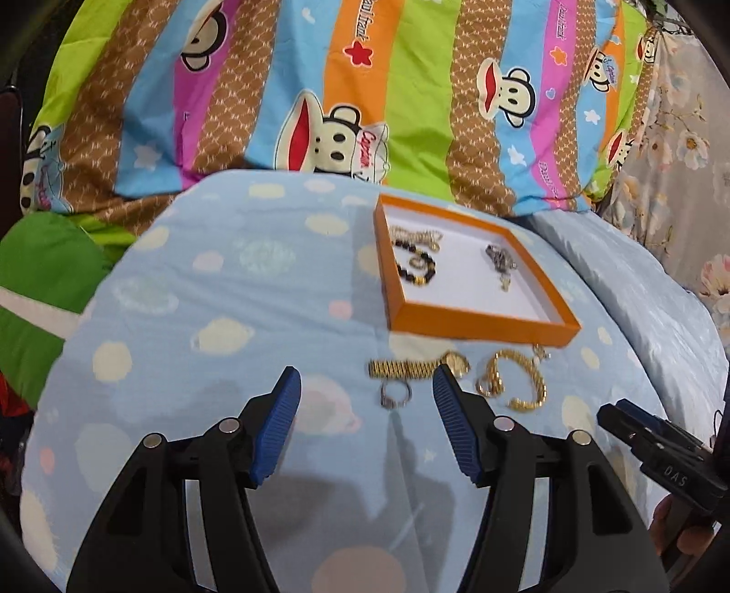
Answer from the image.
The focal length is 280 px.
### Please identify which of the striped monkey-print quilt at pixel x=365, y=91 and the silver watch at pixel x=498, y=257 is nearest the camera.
silver watch

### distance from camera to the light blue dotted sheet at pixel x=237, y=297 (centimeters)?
20.6

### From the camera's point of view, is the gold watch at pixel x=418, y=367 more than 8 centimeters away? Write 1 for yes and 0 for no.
1

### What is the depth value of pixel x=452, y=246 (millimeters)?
348

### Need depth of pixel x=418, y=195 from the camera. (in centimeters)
47.0

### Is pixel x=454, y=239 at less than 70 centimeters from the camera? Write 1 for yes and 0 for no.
1

